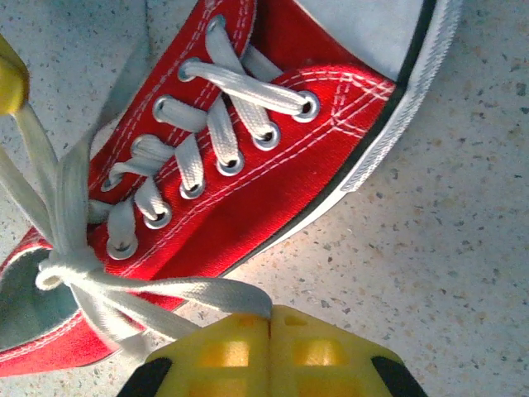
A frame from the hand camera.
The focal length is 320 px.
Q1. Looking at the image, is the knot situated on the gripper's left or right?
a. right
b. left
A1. b

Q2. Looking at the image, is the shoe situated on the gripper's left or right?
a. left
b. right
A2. a

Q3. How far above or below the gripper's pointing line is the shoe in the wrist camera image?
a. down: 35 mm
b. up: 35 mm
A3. b

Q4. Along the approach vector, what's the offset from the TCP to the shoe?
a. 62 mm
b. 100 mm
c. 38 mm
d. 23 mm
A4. c

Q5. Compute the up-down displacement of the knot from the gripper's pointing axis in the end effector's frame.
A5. up: 16 mm

